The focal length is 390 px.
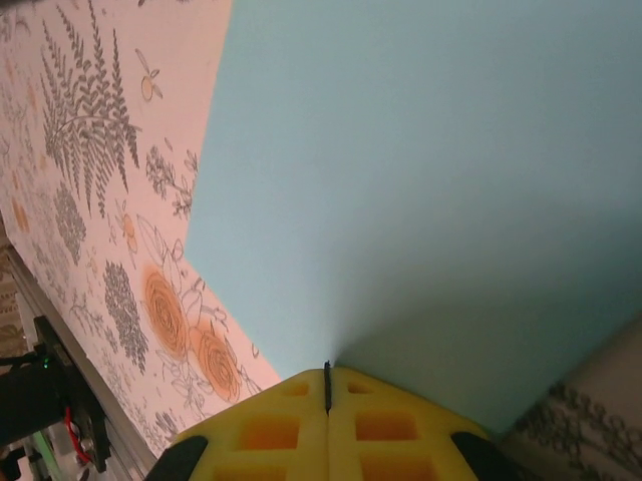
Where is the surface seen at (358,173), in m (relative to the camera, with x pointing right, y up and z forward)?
(0.007, 0.013, 0.076)

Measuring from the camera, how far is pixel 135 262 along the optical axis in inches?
7.01

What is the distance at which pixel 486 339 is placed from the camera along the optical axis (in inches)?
2.54

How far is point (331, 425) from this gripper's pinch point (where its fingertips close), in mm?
28

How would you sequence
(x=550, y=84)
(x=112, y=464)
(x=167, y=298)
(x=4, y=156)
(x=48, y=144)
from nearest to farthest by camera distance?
(x=550, y=84), (x=167, y=298), (x=48, y=144), (x=112, y=464), (x=4, y=156)

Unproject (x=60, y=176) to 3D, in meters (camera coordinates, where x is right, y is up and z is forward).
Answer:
(-0.166, 0.040, 0.245)

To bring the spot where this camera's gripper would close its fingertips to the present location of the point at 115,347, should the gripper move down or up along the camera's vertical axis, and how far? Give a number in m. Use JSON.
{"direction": "down", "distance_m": 0.030}

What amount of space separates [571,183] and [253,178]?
0.071 metres

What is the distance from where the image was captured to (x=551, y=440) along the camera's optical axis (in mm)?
60

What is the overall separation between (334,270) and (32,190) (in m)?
0.348

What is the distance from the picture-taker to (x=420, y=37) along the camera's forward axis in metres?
0.061

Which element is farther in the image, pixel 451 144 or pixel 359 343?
pixel 359 343

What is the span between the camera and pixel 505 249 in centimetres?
5.9

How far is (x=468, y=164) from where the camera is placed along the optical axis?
0.197 feet

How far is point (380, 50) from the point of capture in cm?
6.7

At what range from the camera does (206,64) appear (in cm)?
10.4

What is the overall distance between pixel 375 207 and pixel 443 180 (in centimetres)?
1.5

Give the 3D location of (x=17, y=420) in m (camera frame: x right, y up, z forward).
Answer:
(-0.267, -0.157, 0.338)

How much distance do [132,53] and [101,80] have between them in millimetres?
37

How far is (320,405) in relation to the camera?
0.072m

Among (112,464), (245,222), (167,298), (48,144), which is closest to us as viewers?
(245,222)

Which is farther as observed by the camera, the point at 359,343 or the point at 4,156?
the point at 4,156

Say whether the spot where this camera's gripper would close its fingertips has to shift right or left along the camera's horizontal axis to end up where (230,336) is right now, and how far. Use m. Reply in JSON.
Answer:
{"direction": "left", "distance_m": 0.032}

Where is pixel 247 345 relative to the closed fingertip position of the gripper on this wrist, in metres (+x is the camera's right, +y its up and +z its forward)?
(-0.025, 0.003, 0.028)

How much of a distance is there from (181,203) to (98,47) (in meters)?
0.080

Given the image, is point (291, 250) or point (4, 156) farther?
point (4, 156)

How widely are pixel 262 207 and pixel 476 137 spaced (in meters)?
0.057
